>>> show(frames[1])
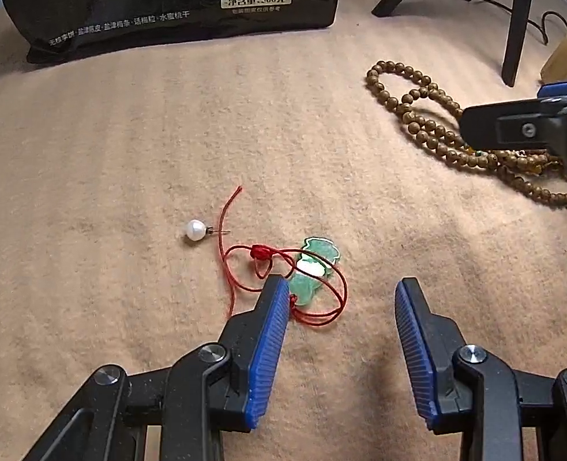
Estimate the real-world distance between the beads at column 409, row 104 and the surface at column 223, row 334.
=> Somewhere around 6.5 in.
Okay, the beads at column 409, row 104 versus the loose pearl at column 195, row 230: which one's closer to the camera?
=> Looks like the loose pearl.
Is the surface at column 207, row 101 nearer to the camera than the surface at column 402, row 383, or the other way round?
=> I'd say the surface at column 402, row 383.
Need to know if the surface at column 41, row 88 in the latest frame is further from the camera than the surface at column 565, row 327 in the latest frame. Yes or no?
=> Yes.
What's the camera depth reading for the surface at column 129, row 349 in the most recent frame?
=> 5.2 in, roughly.
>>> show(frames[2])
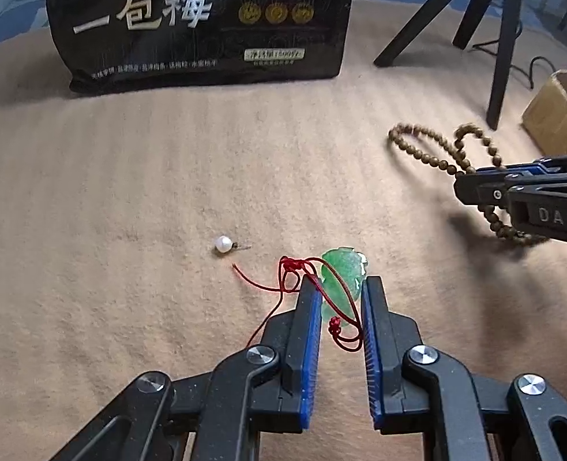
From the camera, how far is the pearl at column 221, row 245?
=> 7.6 in or so.
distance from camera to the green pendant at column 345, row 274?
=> Looks like 5.1 in.
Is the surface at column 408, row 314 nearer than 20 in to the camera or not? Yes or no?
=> Yes.
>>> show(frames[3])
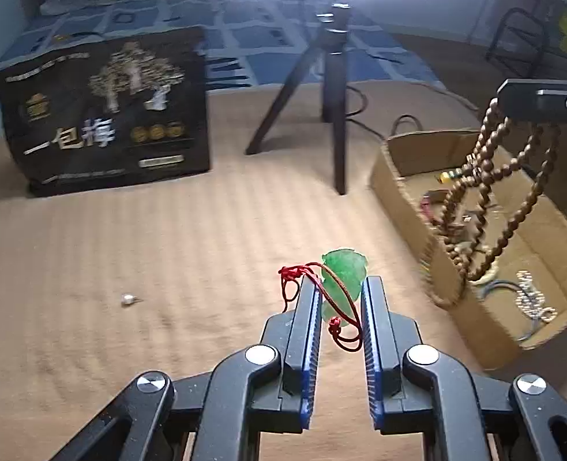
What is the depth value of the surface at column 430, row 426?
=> 2.7 in.
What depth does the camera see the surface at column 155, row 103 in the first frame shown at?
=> It's roughly 7.2 in from the lens.
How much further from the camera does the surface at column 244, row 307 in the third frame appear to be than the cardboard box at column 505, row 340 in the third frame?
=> That's about 2.8 in.
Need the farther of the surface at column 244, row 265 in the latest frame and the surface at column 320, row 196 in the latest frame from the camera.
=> The surface at column 320, row 196 in the latest frame is the farther one.
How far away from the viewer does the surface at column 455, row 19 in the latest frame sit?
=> Around 63.8 in.
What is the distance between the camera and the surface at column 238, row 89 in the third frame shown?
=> Roughly 20.0 in.
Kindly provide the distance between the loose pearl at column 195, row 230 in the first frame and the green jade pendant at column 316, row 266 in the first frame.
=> ~2.1 in
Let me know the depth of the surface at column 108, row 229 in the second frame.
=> It's about 7.8 in away.
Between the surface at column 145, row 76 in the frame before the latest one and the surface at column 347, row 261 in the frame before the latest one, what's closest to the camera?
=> The surface at column 347, row 261 in the frame before the latest one is nearer the lens.
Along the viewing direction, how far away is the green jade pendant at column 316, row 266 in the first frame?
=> It's about 5.8 in away.
